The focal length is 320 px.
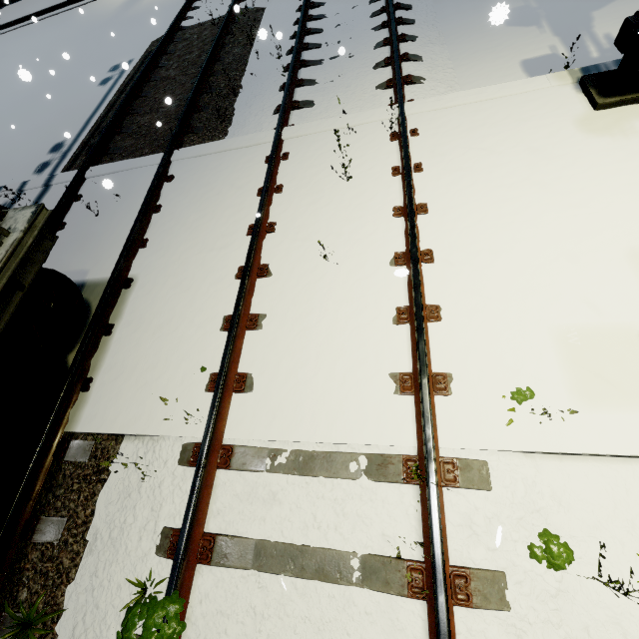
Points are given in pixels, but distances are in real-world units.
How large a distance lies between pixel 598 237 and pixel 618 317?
3.14ft

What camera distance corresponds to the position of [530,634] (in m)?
2.19

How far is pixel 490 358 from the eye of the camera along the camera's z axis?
3.05 metres

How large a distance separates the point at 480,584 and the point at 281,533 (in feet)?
5.21

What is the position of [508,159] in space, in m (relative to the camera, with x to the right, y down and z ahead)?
(2.48, -2.10, 4.18)

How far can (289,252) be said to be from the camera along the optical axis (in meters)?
4.31

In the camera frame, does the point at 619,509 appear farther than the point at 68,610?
No

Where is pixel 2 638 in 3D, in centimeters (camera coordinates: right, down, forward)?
(-282, 284, 284)

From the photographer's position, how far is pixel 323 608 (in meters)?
2.50

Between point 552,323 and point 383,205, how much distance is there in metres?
2.44

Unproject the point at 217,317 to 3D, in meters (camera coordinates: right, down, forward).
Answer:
(-1.31, -0.03, 4.09)

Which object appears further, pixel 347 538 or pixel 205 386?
pixel 205 386

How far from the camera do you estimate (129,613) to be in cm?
246

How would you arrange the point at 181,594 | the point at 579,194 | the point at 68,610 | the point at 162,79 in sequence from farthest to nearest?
1. the point at 162,79
2. the point at 579,194
3. the point at 68,610
4. the point at 181,594

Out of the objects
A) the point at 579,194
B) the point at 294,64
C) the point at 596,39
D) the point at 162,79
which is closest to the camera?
the point at 579,194

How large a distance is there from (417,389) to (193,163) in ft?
18.7

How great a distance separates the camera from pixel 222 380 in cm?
340

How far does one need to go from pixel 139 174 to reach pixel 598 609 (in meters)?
8.35

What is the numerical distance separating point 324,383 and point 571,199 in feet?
11.5

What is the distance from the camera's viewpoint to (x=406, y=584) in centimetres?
239

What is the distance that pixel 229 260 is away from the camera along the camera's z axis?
451 centimetres

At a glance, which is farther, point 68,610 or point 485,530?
point 68,610

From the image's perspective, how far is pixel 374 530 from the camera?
2.65 metres
